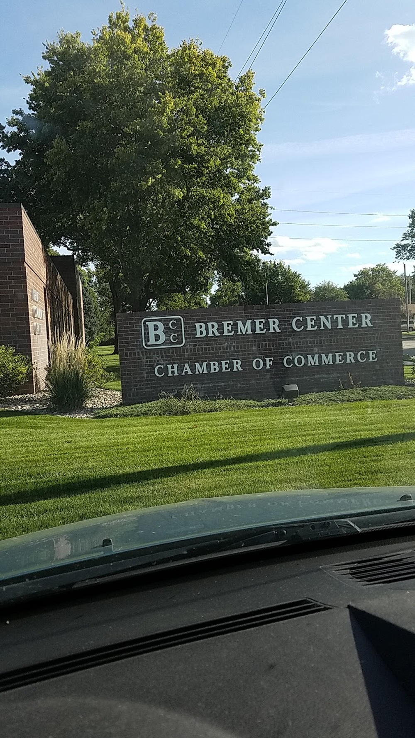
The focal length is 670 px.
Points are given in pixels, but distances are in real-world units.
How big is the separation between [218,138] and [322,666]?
28698mm

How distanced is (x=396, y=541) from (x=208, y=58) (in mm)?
28941

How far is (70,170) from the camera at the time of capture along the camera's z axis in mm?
25500

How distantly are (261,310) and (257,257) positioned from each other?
1638 cm

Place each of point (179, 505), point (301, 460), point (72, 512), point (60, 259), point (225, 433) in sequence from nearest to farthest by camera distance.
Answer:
point (179, 505), point (72, 512), point (301, 460), point (225, 433), point (60, 259)

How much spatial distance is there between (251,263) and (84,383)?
17632mm

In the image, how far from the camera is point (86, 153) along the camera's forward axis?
983 inches

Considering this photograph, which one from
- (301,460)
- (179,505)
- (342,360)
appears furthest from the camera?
(342,360)

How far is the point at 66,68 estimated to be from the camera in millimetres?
26641

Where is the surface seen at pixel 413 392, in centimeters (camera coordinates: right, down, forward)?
(442, 49, 1449)

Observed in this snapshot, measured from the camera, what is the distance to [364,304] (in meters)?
16.2

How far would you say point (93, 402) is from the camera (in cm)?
1492

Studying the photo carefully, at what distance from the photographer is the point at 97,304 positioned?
59.1 meters

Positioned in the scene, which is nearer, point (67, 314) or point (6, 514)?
point (6, 514)

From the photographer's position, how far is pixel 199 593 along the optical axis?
2320mm

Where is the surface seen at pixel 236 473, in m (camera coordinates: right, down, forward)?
(0.32, 1.14, 7.38)

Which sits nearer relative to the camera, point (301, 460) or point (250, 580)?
point (250, 580)

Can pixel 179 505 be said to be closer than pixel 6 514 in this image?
Yes

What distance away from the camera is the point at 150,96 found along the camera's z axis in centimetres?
2361

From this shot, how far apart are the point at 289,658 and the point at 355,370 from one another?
14584mm

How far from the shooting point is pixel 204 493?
6562 mm

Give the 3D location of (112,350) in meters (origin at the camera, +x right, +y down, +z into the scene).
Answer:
(-8.23, -1.63, 58.28)

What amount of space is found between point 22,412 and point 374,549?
11173 millimetres
